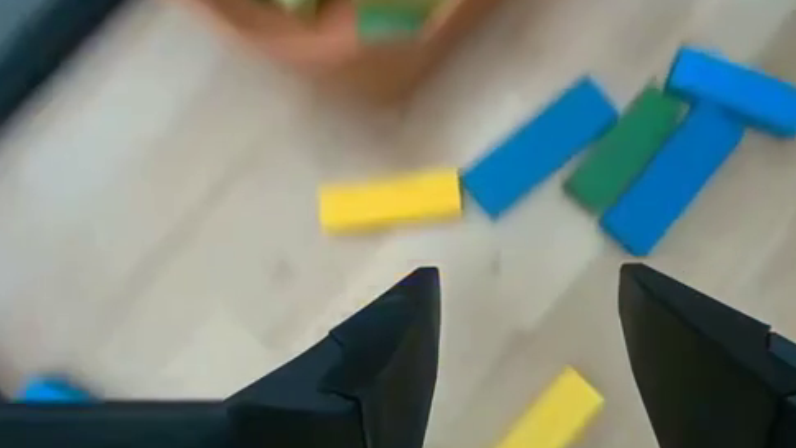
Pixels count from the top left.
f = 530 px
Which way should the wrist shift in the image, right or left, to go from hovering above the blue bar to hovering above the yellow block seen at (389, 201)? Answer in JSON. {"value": "left"}
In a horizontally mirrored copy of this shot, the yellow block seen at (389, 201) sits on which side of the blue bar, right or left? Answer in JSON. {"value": "right"}
